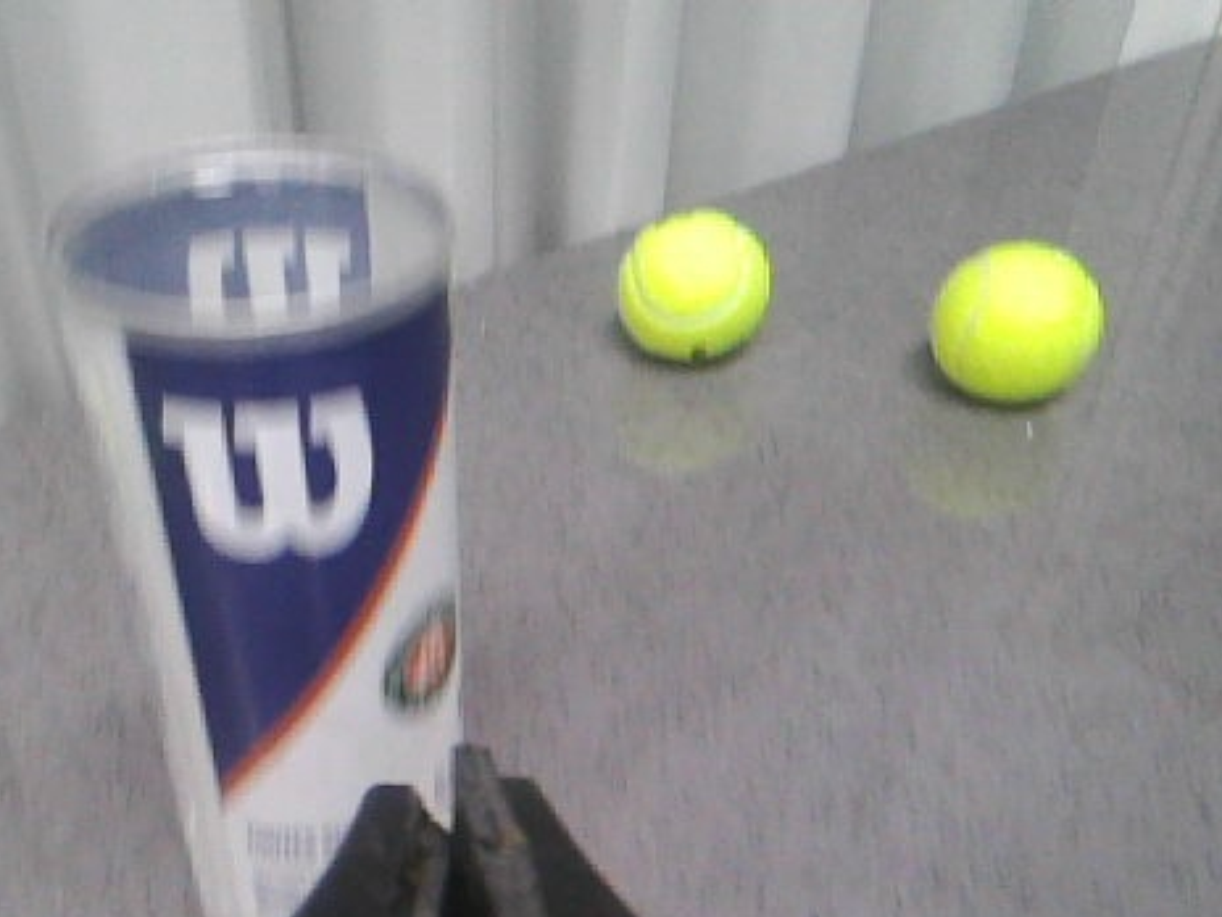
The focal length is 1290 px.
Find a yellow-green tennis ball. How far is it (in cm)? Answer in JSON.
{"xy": [1017, 309], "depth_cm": 53.3}
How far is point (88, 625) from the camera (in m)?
0.48
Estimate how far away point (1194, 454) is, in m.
0.52
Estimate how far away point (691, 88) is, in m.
0.74
